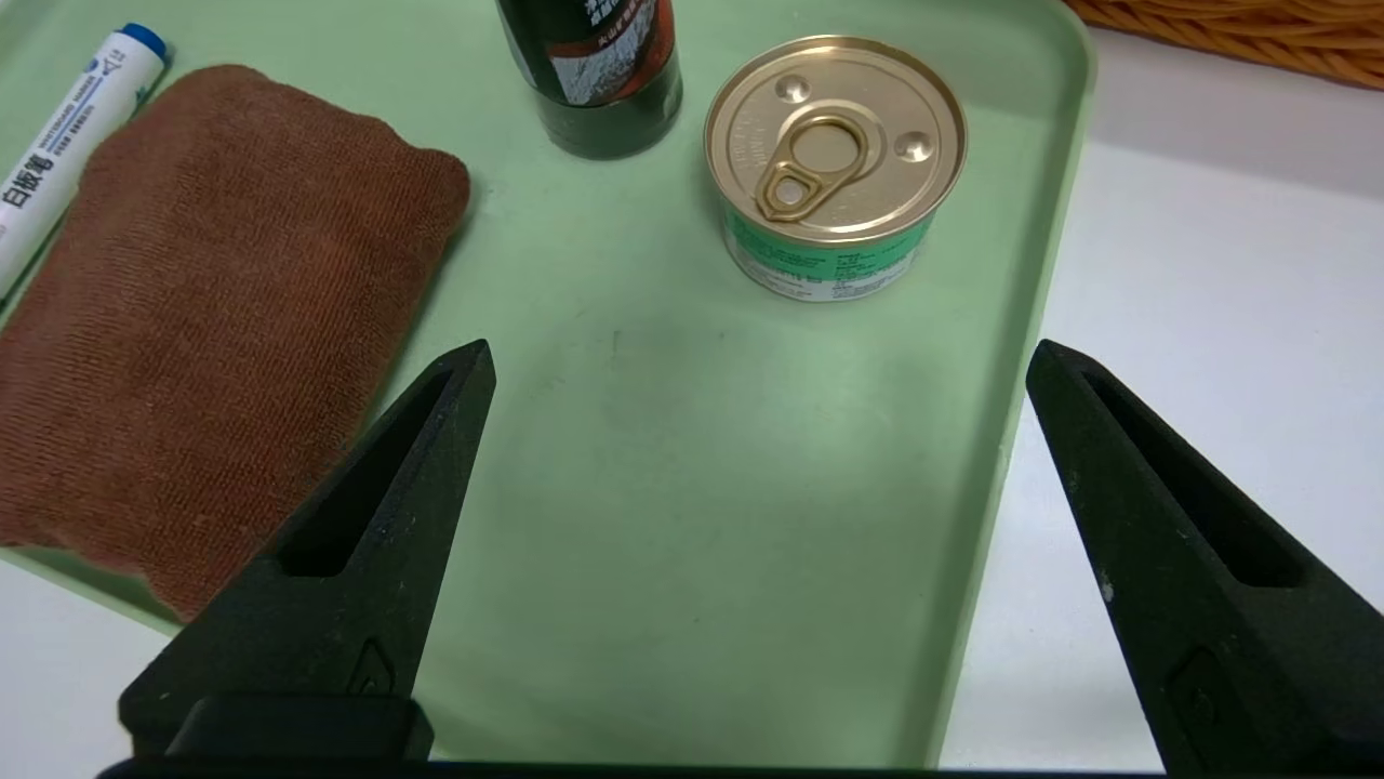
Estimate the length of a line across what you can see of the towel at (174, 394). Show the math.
Actual span ≈ 12.3 cm
Opposite edges: (93, 563), (318, 99)
Apparent span = √((318 − 93)² + (563 − 99)²) = 516 px
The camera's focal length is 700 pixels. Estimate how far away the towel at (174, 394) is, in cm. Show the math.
Distance from the camera = focal length × actual span / apparent span = 700 × 12.3 / 516 = 16.7 cm
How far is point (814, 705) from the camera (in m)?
0.17
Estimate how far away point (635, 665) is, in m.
0.17
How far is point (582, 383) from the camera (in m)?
0.20
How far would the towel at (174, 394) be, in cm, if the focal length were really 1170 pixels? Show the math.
Distance from the camera = focal length × actual span / apparent span = 1170 × 12.3 / 516 = 27.9 cm
